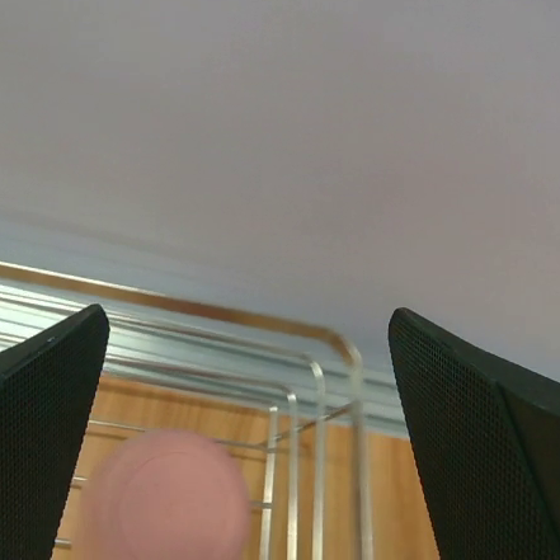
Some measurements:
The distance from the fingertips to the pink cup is 65mm.
